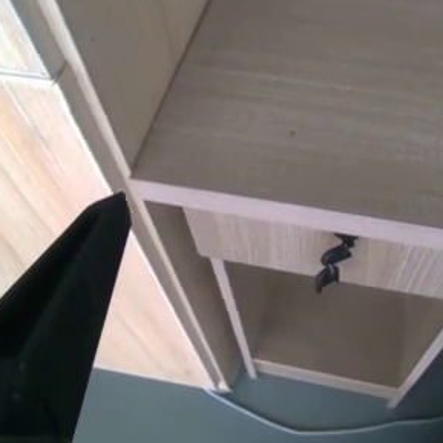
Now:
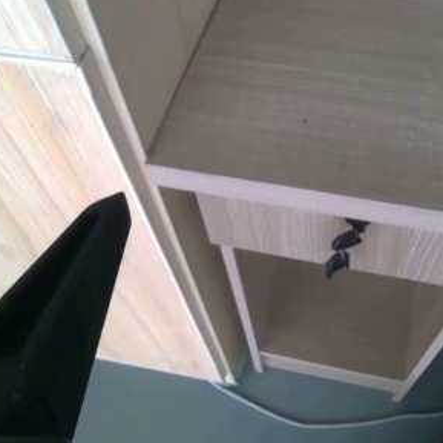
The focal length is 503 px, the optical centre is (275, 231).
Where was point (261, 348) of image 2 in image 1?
[254, 355]
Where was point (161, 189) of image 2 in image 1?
[147, 203]
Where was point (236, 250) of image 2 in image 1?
[226, 263]
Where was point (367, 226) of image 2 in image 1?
[356, 240]
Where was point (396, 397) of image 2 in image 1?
[391, 403]
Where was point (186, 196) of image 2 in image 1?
[173, 211]
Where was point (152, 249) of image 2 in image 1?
[139, 261]
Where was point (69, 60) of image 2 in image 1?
[46, 77]
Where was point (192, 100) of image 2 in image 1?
[178, 112]
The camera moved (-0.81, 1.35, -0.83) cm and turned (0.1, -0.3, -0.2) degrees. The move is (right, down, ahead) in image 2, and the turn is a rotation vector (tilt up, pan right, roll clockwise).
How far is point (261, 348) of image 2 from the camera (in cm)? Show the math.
Same point in image 1: (254, 355)
Lens distortion: small
Without the rotation = (254, 355) rotated by (-0.1, 0.3, 0.2) degrees = (256, 356)
Parallax in y = 356 - 348 = 8 px, too small to triangulate
Depth ≈ 94.5 cm
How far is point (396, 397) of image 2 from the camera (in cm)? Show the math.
Same point in image 1: (391, 403)
Lens distortion: small
Without the rotation = (391, 403) rotated by (-0.1, 0.3, 0.2) degrees = (393, 405)
Parallax in y = 405 - 397 = 8 px, too small to triangulate
Depth ≈ 98.1 cm
